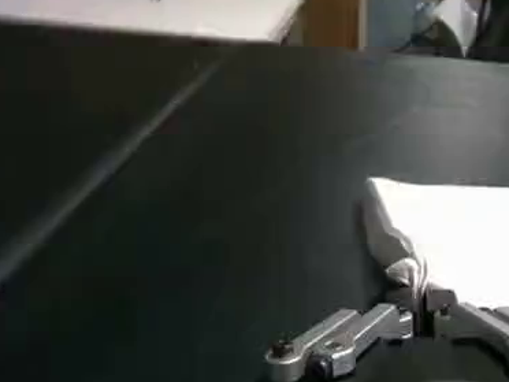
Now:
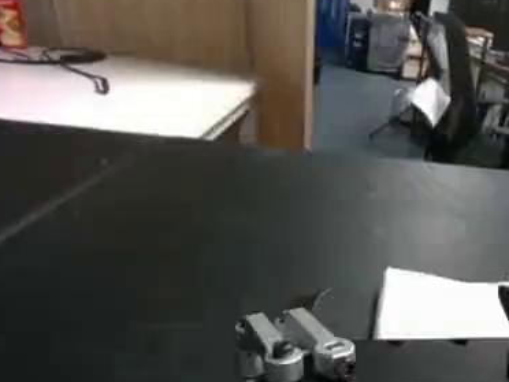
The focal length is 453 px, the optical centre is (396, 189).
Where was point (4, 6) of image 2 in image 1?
out of view
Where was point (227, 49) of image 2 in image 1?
out of view
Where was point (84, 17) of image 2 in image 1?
out of view
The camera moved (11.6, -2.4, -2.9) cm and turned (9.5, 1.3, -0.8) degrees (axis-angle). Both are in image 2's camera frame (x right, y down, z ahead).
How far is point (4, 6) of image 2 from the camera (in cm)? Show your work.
Same point in image 1: out of view, so can't triangulate
Depth by eye ≈ 108.1 cm
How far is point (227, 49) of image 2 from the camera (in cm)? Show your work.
Same point in image 1: out of view, so can't triangulate
Depth by eye ≈ 138.8 cm
